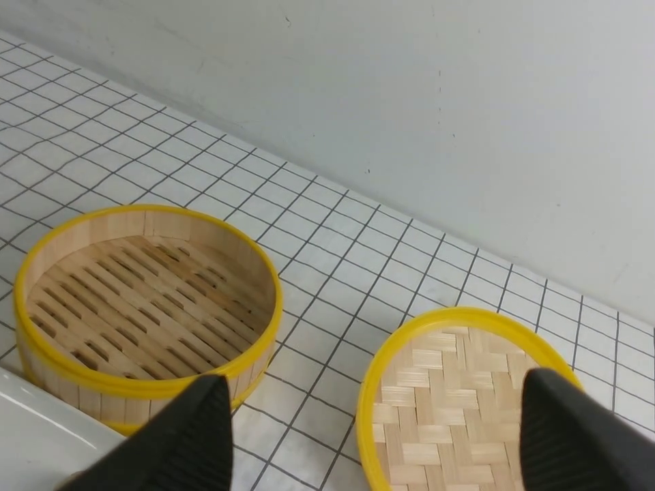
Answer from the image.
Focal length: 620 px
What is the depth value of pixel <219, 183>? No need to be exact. About 81 centimeters.
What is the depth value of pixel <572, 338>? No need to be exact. About 72 centimeters.
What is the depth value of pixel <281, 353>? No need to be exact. About 61 centimeters.
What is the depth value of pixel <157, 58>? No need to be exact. About 90 centimeters.
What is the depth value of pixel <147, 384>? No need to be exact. About 47 centimeters.
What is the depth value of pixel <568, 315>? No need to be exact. About 76 centimeters.
